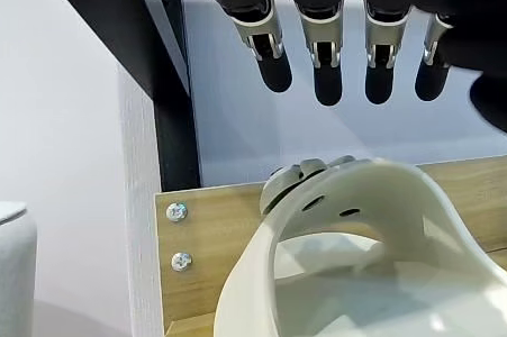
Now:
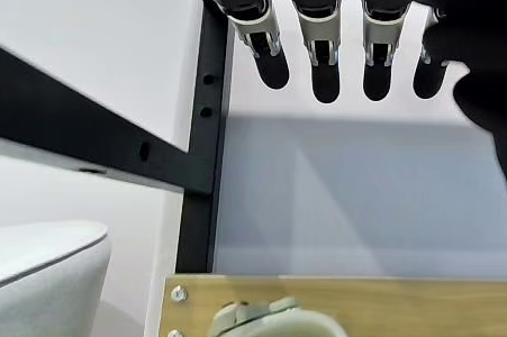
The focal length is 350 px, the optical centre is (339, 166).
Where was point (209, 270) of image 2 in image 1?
[202, 185]
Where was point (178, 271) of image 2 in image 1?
[166, 190]
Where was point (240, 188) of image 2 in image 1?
[214, 95]
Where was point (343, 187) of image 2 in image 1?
hidden
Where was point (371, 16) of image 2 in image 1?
on the gripper
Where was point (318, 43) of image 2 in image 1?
on the gripper
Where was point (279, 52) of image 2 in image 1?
on the gripper
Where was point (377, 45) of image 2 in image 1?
on the gripper
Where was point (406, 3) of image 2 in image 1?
on the gripper
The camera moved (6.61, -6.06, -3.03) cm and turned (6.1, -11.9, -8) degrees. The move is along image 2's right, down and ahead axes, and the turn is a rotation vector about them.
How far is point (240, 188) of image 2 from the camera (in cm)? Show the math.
Match in image 1: (214, 95)
Lens distortion: small
Corrected for the turn = (214, 95) rotated by (-6.1, 11.9, 8) degrees = (300, 125)
Parallax in y = 125 - 188 = -63 px
Pixels from centre = 125 - 166 = -41 px
Depth = (focal length × move down - pixels from centre × move ahead) / parallax = (350 × (-6.06) - (-41) × (-3.03)) / (-63) = (-2121 - 124.23) / (-63) = -2245.23 / (-63) = 35.6 cm
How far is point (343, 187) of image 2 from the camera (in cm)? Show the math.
Match in image 1: hidden, so can't triangulate
Depth by eye ≈ 35.7 cm
